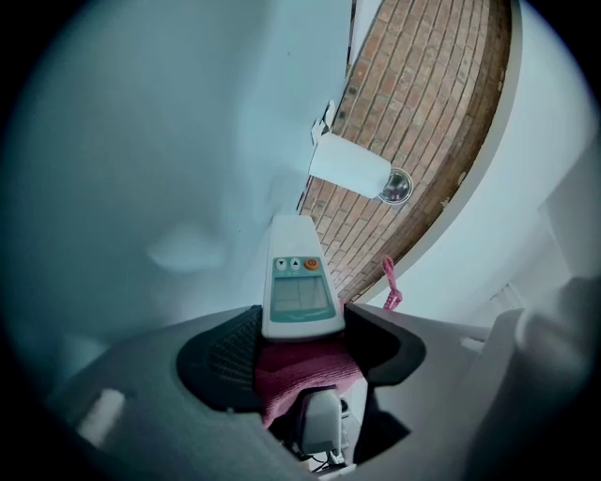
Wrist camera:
Question: How far does the camera sit from the orange button at <311, 264>? A rough figure will do.
Answer: Maybe 4 inches.

Question: Please report the distance between the lens and the point at <334, 136>. A rough figure will do.
Answer: 14 inches.

Question: how far apart the orange button at <311, 264> and the point at <406, 220>
A rough figure will do.
Answer: Somewhere around 31 inches.

Question: For the point at <423, 312> and the point at <199, 138>, which is farther from the camera?
Answer: The point at <423, 312> is the more distant one.

Question: how far away is the point at <423, 312> from the point at <354, 162>
A rough figure will do.
Answer: Approximately 50 inches.

Question: Out of the point at <354, 162> and the point at <384, 132>, which is closer in?
Answer: The point at <354, 162>, by the look of it.

Question: Can you estimate how far the point at <199, 138> is from the point at <384, 132>? A rough figure will do.
Answer: Looks like 27 inches.

